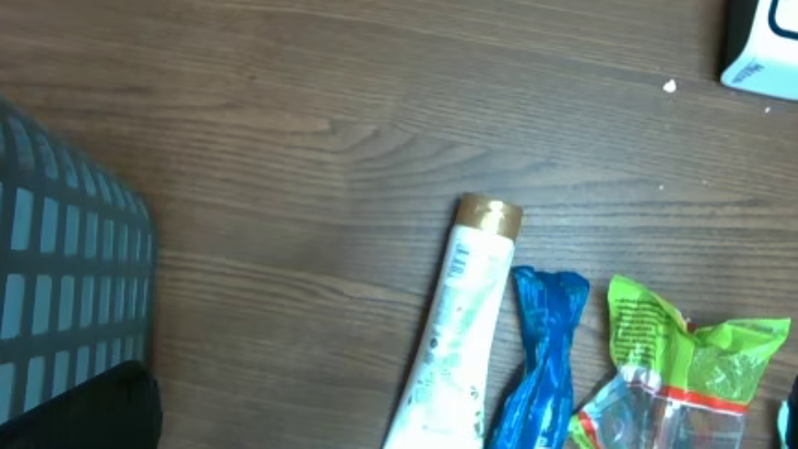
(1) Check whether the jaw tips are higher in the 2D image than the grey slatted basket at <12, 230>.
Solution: No
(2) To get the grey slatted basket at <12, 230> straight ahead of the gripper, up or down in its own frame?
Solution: Down
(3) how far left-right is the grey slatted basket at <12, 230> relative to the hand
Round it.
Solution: Left: 19 cm
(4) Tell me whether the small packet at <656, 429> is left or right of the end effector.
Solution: Right
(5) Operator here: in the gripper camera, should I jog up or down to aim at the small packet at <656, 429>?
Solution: Down
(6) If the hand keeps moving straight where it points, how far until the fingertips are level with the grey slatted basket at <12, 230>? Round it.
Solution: 14 cm
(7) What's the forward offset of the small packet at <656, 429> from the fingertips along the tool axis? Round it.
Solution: 23 cm
